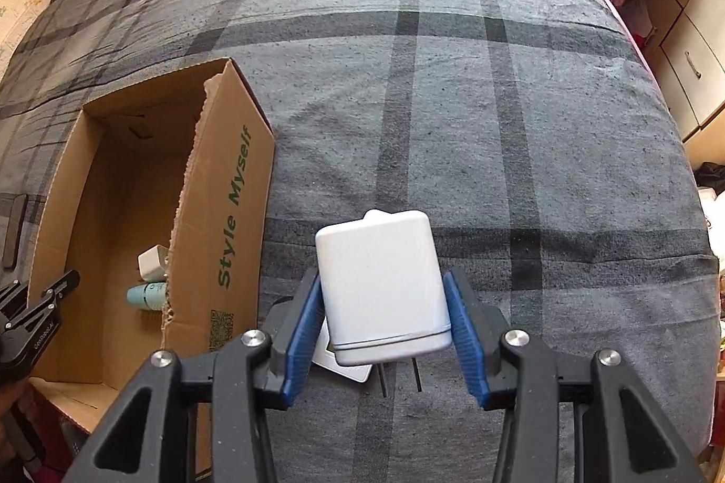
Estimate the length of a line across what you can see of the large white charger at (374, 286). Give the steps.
Physical span: about 4.0 cm
Edges: (323, 296), (441, 274)
Apparent span = sqrt((441 - 323)^2 + (296 - 274)^2) = 120 px
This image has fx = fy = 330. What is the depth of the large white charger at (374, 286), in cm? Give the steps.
Depth = focal length * physical span / apparent span = 330 * 4.0 / 120 = 11.0 cm
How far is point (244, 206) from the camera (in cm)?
23.8
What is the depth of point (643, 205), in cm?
25.3
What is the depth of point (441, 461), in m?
0.185
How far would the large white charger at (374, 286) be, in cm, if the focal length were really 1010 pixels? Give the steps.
Depth = focal length * physical span / apparent span = 1010 * 4.0 / 120 = 33.7 cm
